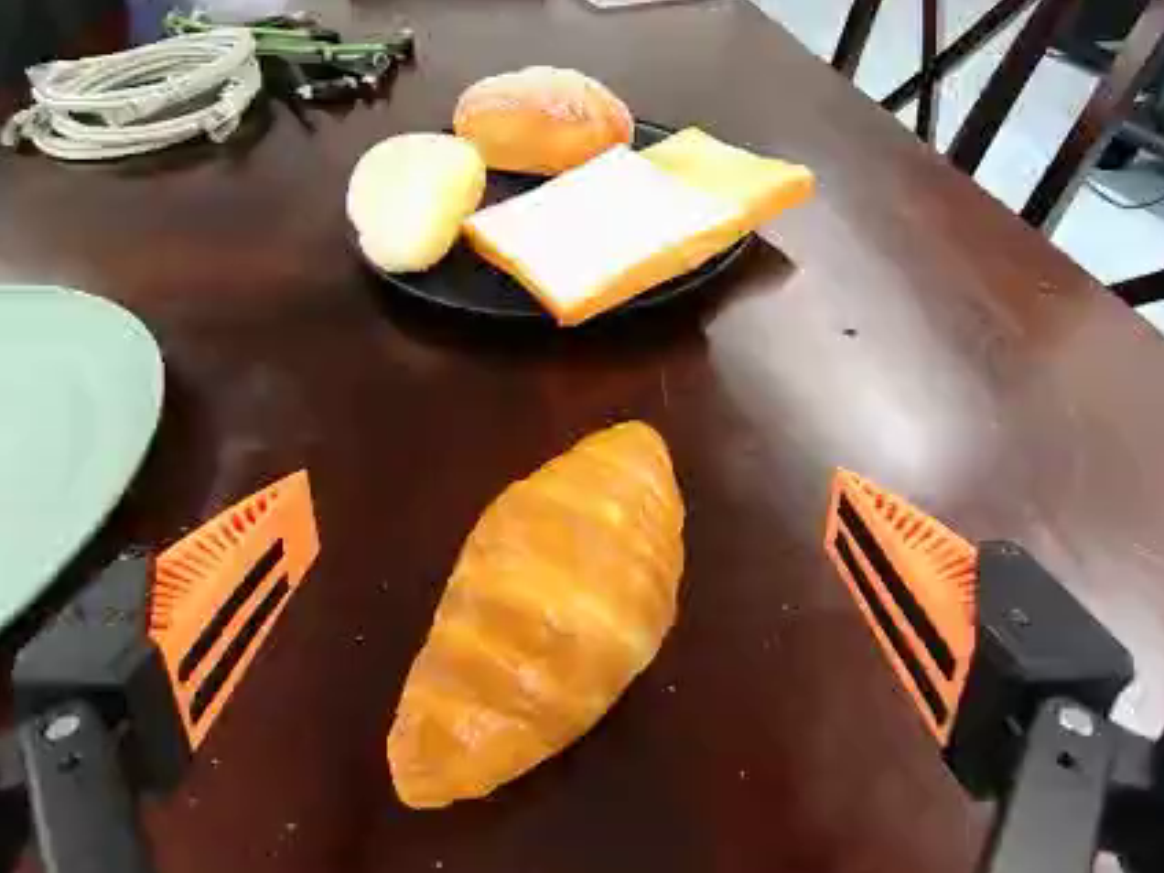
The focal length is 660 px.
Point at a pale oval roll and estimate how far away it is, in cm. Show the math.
Location: (413, 204)
Endpoints: (347, 203), (479, 203)
Size in the image = 479 - 347 = 132 px
Real size: about 7.3 cm
Depth = focal length * real size / size in the image = 660 * 7.3 / 132 = 36.5 cm
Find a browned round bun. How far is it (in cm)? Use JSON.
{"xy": [544, 122], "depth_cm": 40.2}
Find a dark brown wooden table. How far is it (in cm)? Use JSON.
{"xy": [844, 816], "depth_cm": 18.0}
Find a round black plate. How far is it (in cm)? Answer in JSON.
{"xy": [443, 292], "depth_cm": 34.9}
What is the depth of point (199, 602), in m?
0.128
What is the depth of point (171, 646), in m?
0.117
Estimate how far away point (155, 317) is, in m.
0.353
